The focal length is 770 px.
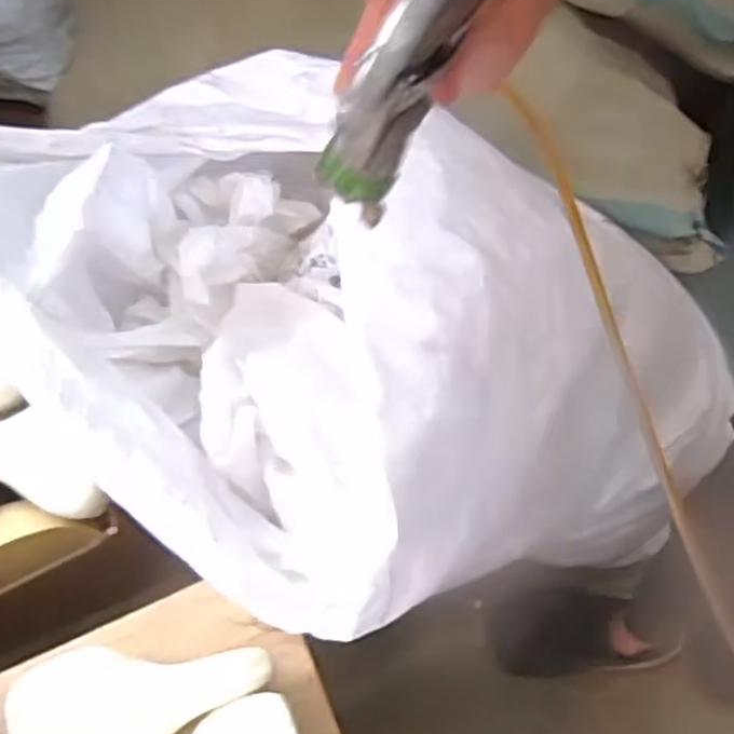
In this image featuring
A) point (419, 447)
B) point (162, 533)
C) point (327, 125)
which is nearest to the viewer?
point (419, 447)

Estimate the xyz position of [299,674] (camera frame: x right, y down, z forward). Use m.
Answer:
(-0.061, 0.295, 0.743)

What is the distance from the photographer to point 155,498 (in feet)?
2.382

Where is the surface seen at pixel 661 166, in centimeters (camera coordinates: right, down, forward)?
(47.9, -32.2, 121.1)

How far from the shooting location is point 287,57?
0.838m

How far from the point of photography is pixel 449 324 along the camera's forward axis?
65.4 cm

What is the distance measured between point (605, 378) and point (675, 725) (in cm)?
67.3

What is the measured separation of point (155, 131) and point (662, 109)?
0.815 m

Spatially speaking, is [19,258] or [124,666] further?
[19,258]

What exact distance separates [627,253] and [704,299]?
332 mm

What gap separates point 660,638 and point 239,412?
720mm

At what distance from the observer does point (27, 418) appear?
36.88 inches

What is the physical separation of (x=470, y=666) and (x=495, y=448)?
643mm

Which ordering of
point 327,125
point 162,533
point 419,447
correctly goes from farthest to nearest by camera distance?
point 327,125, point 162,533, point 419,447

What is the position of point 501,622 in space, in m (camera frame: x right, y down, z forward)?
(0.218, 0.408, 1.204)

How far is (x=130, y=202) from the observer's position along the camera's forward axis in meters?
0.872

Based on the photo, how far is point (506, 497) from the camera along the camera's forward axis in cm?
70.2

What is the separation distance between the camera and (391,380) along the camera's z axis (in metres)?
0.610

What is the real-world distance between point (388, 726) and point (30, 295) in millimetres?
763

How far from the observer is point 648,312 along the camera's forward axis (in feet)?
3.284

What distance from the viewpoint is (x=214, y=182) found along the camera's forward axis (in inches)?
37.49

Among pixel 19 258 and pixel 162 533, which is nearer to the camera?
pixel 162 533
